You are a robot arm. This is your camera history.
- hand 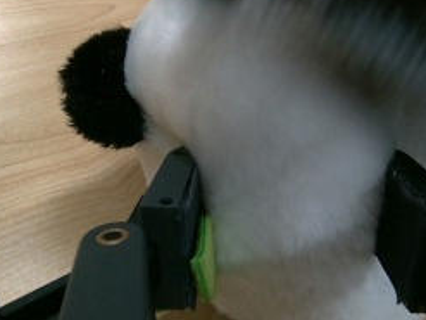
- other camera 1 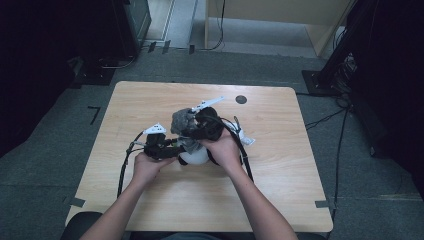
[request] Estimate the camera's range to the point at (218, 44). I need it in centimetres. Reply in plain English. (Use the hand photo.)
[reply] Judging by eye, the point at (218, 44) is 10.0 cm from the camera.
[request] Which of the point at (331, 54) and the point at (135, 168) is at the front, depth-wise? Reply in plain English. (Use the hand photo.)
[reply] Of the point at (331, 54) and the point at (135, 168), the one in front from the camera's view is the point at (331, 54).
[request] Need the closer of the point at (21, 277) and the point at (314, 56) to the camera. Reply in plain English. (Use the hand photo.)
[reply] In the comparison between the point at (21, 277) and the point at (314, 56), the closer to the camera is the point at (314, 56).
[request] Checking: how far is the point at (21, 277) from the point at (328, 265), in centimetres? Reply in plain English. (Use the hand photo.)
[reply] As the crow flies, the point at (21, 277) to the point at (328, 265) is 10.0 cm.
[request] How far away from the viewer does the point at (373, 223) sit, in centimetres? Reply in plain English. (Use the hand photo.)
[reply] From the lens, the point at (373, 223) is about 8.4 cm away.
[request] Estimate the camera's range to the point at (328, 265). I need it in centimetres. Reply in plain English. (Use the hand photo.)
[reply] Looking through the camera, the point at (328, 265) is about 10.0 cm away.
